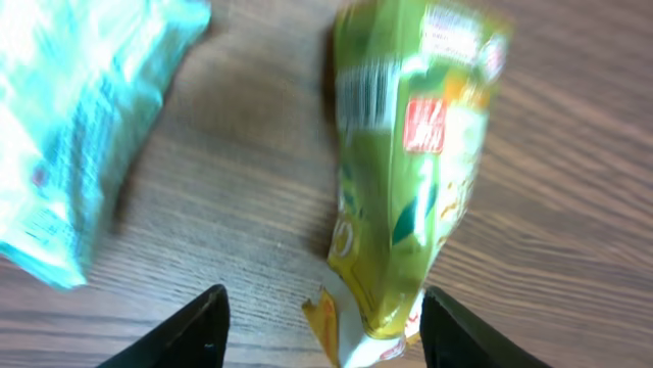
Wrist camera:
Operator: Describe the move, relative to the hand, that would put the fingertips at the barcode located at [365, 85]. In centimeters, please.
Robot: right: 1.3 centimeters, up: 5.5 centimeters, forward: 3.7 centimeters
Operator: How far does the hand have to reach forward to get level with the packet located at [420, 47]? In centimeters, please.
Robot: 3.1 centimeters
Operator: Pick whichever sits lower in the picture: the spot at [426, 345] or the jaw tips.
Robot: the spot at [426, 345]
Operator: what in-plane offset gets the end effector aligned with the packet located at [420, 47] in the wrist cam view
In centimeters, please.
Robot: right: 2.8 centimeters, up: 6.7 centimeters
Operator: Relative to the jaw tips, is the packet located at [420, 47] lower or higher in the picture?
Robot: higher
